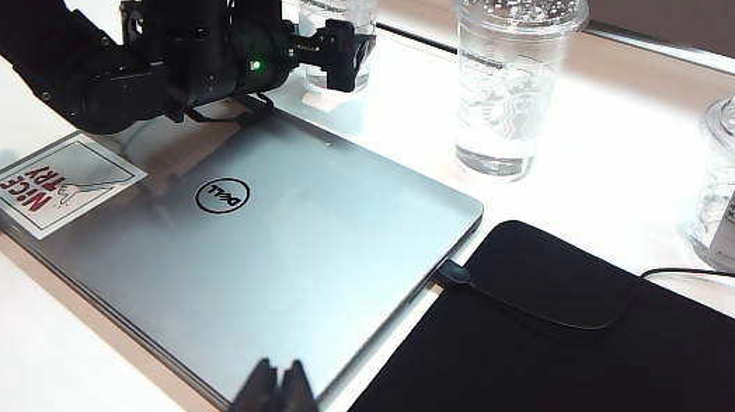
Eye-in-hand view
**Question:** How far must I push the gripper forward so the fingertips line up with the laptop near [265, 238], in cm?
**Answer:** ~27.7cm.

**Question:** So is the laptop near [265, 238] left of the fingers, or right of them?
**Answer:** Left.

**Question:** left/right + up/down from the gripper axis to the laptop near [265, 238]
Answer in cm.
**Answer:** 5.1cm left, then 20.8cm down.

